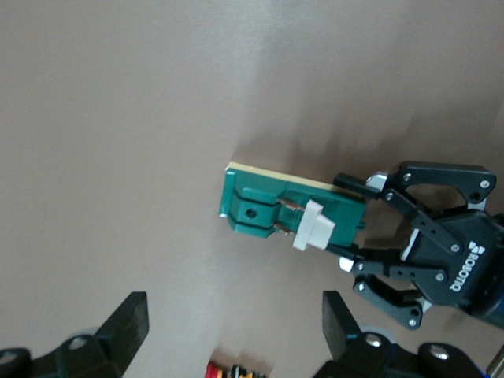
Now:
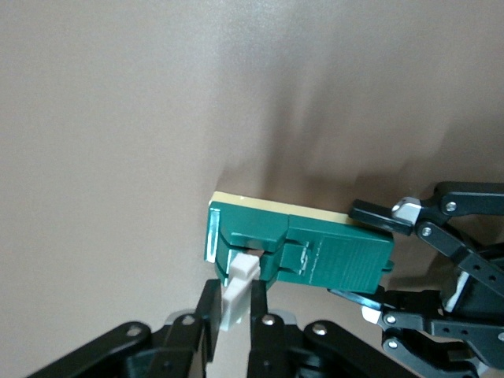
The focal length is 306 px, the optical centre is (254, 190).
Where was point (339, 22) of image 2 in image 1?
[331, 35]
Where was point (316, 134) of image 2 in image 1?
[311, 119]
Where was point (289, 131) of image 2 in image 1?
[290, 117]
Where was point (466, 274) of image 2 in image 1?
[416, 230]
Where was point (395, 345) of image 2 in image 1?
[363, 287]
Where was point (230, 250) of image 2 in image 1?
[241, 202]
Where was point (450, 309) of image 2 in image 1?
[404, 259]
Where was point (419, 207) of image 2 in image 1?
[385, 178]
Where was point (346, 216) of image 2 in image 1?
[332, 185]
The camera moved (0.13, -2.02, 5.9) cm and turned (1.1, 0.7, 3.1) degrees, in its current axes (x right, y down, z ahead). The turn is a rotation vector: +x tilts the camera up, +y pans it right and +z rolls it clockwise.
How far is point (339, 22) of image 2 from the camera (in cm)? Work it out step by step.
Match in image 1: (331, 35)
Lens distortion: small
Corrected for the turn = (331, 35) rotated by (-1.1, -0.7, -3.1) degrees = (318, 39)
Parallax in x = 318 - 339 = -21 px
Pixels from centre = 318 - 254 = 64 px
Depth = (focal length × move right - pixels from centre × move ahead) / parallax = (306 × 0.13 - 64 × 5.9) / (-21) = (39.78 - 377.6) / (-21) = -337.82 / (-21) = 16.1 cm
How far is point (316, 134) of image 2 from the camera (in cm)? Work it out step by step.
Match in image 1: (311, 119)
Lens distortion: small
Corrected for the turn = (311, 119) rotated by (-1.1, -0.7, -3.1) degrees = (303, 122)
Parallax in x = 303 - 316 = -13 px
Pixels from centre = 303 - 254 = 49 px
Depth = (focal length × move right - pixels from centre × move ahead) / parallax = (306 × 0.13 - 49 × 5.9) / (-13) = (39.78 - 289.1) / (-13) = -249.32 / (-13) = 19.2 cm
